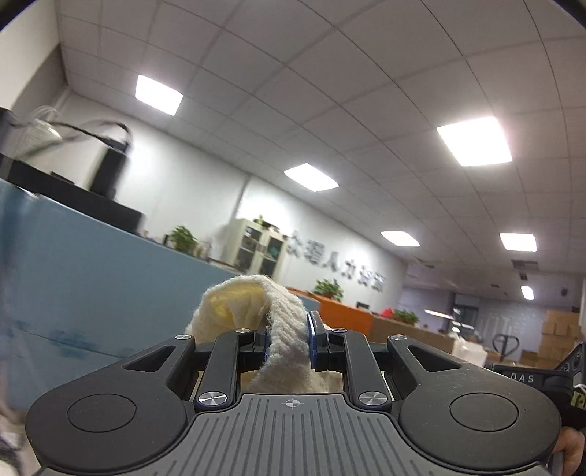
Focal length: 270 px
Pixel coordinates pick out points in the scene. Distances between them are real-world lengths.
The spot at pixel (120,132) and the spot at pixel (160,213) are 1.40 meters apart.
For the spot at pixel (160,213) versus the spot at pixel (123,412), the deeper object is the spot at pixel (160,213).
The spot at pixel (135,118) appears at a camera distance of 3.24 meters.
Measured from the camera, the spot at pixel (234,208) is 4.23 meters away.
